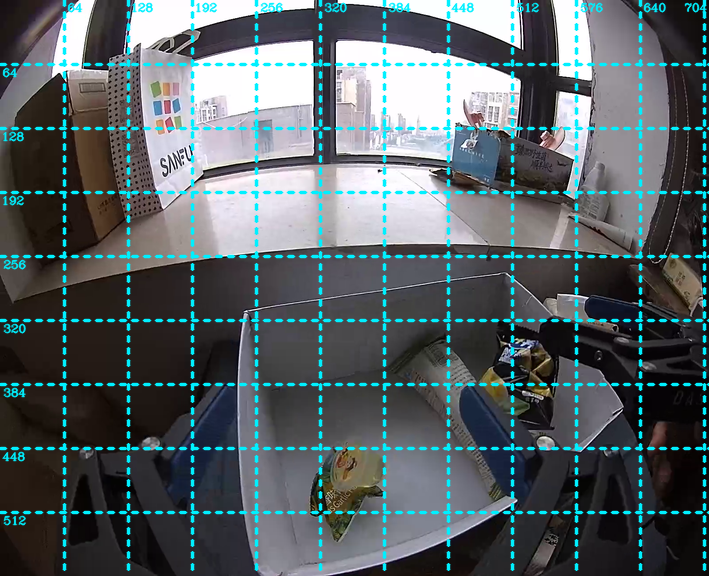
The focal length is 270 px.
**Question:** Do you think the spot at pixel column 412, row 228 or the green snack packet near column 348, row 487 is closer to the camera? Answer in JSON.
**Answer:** {"result": "green snack packet near column 348, row 487"}

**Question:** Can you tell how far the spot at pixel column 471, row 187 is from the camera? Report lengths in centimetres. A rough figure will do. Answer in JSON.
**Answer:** {"result_cm": 57}

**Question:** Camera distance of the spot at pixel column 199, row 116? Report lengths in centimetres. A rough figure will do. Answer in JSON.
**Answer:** {"result_cm": 57}

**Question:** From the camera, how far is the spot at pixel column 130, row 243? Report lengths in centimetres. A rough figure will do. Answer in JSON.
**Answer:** {"result_cm": 33}

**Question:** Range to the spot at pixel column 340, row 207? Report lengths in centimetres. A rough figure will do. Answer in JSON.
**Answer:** {"result_cm": 40}

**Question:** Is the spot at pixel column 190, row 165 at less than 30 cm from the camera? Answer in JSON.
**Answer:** {"result": false}

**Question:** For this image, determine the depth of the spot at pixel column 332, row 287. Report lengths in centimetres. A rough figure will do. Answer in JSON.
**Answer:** {"result_cm": 32}

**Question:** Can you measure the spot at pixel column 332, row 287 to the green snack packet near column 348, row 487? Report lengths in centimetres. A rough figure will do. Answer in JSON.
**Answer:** {"result_cm": 22}

